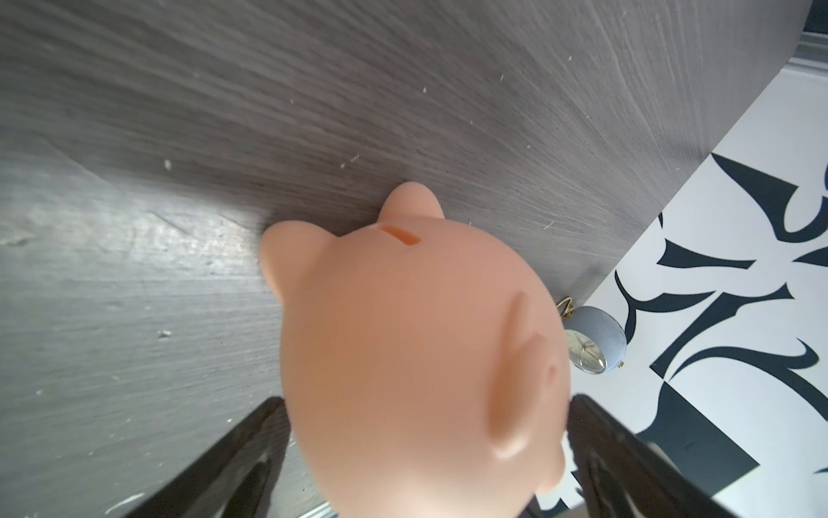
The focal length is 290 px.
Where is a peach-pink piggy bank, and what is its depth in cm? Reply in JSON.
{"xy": [472, 358], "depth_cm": 8.0}
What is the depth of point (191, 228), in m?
0.102
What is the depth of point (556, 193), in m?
0.236
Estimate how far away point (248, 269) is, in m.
0.123
